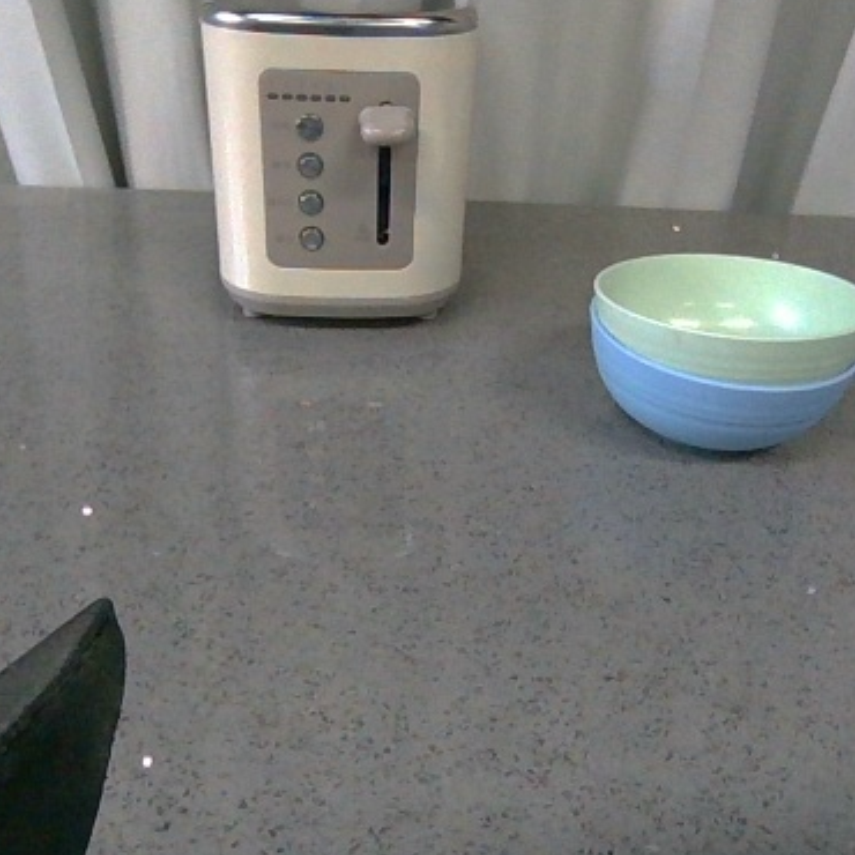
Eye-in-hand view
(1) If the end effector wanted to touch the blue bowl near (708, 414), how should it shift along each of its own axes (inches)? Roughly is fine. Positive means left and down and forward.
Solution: (-5, 5, 12)
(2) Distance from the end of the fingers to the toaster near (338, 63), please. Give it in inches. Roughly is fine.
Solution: 17
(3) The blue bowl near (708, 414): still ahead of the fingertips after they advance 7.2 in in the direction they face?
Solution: yes
